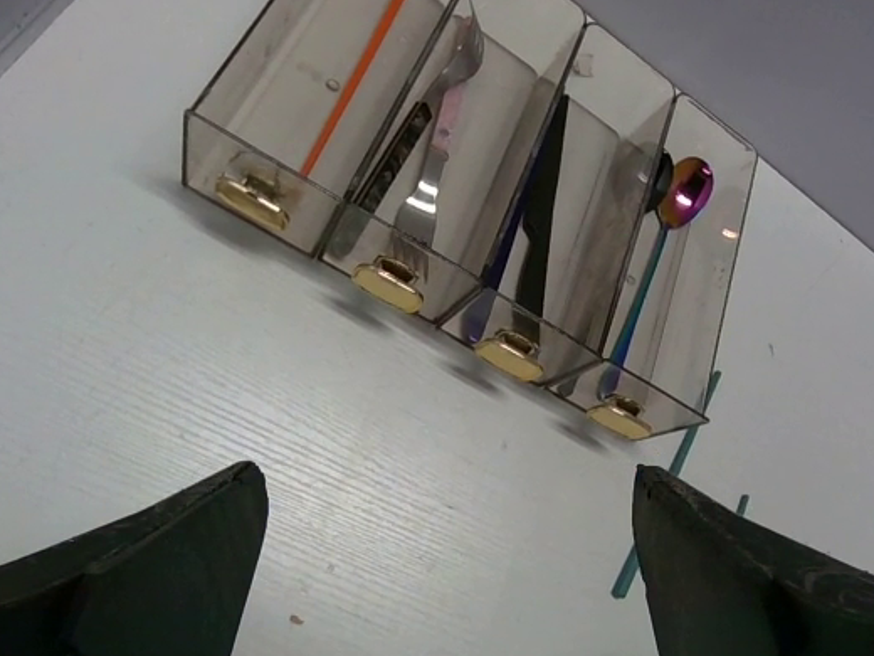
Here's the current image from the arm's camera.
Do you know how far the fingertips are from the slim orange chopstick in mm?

391

